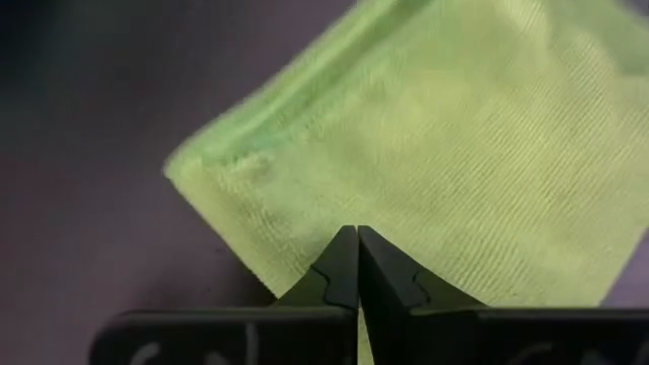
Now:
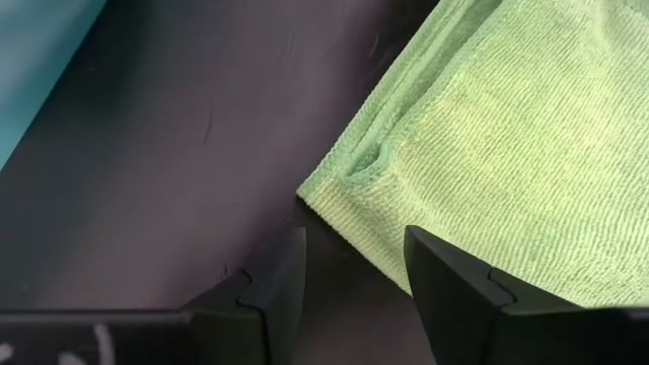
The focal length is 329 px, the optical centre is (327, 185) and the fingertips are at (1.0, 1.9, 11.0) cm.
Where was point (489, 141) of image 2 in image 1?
[404, 149]
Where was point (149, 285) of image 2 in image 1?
out of view
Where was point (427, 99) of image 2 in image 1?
[338, 94]
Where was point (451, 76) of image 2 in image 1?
[371, 70]
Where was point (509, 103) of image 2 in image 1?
[435, 111]
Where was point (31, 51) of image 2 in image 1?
out of view
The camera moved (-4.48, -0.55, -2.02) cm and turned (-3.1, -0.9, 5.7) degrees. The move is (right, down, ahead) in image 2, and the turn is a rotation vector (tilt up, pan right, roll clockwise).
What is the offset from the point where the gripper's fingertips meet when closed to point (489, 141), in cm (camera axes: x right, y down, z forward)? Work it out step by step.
In image 1: (404, 149)
Lens distortion: small
With the camera's turn undone = (404, 149) rotated by (3.1, 0.9, -5.7) degrees = (405, 123)
Shift in x = 405 − 489 = -84 px
Pixels from centre = 405 − 327 = 78 px
Depth = (focal length × move right − pixels from centre × move ahead) / shift = (329 × (-4.48) − 78 × (-2.02)) / (-84) = (-1473.92 − (-157.56)) / (-84) = -1316.36 / (-84) = 15.7 cm
Right of the camera = (x − centre x) × depth / focal length = (489 − 327) × 15.7 / 329 = 7.7 cm
Down from the camera = (y − centre y) × depth / focal length = (141 − 185) × 15.7 / 329 = -2.1 cm
Offset = (right, down, depth) − fingertips = (7.7, -2.1, 15.7) − (1.0, 1.9, 11.0) = (6.7, -4.0, 4.7) cm
Between the fingers? no
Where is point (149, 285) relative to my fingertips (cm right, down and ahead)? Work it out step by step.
In image 1: out of view, so can't triangulate
Estimated depth ≈ 13.3 cm
Right of the camera = (x − centre x) × depth / focal length = (149 − 327) × 13.3 / 329 = -7.2 cm
Down from the camera = (y − centre y) × depth / focal length = (285 − 185) × 13.3 / 329 = 4.0 cm
Offset = (right, down, depth) − fingertips = (-7.2, 4.0, 13.3) − (1.0, 1.9, 11.0) = (-8.2, 2.1, 2.3) cm
Between the fingers? no
